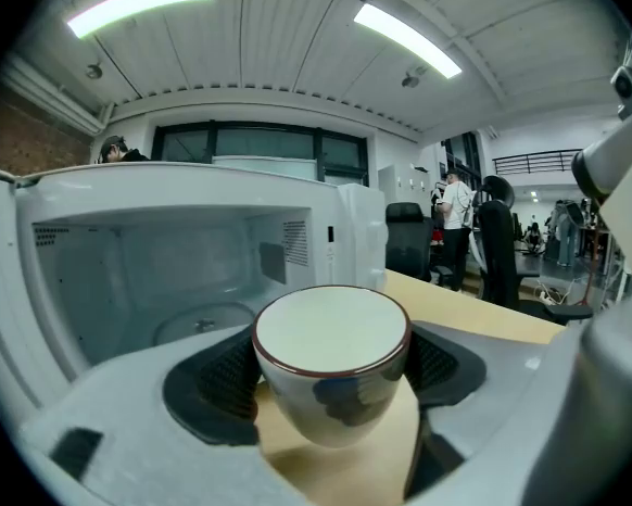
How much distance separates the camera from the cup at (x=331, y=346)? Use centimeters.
9.0 cm.
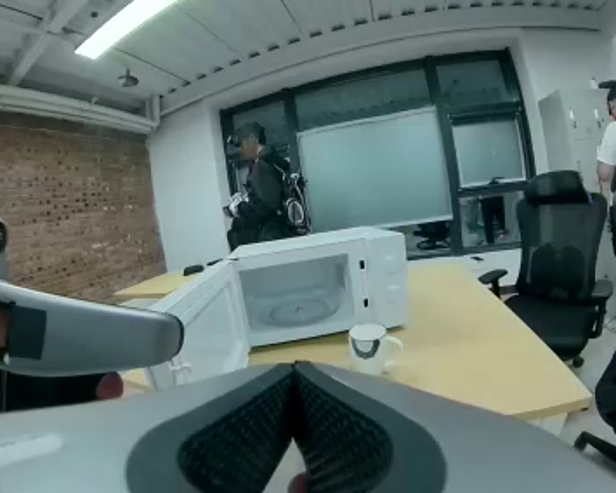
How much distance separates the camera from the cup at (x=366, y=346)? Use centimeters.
47.5 cm.
